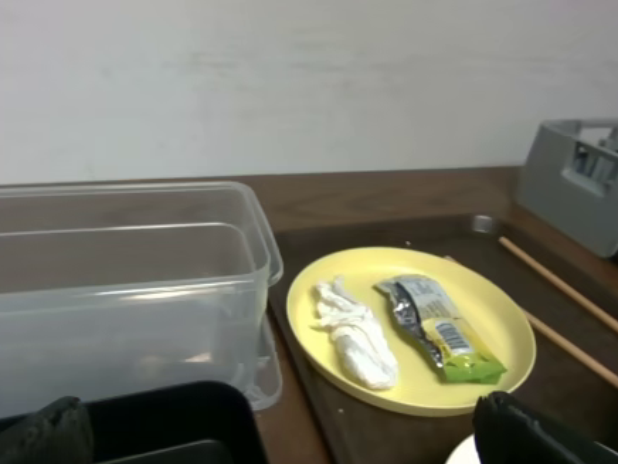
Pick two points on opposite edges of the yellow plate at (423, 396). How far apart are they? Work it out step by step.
True size ≈ 18.1 cm
Opposite edges: (288, 299), (532, 365)
Size in pixels = √((532 − 288)² + (365 − 299)²) = 253 px
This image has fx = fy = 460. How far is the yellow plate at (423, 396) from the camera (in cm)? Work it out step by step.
Depth = focal length × true size ÷ size in pixels = 460 × 18.1 ÷ 253 = 32.9 cm
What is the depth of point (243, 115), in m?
0.573
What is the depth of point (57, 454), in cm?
8.8
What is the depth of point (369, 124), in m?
0.614
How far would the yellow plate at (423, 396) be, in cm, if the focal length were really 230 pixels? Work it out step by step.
Depth = focal length × true size ÷ size in pixels = 230 × 18.1 ÷ 253 = 16.5 cm
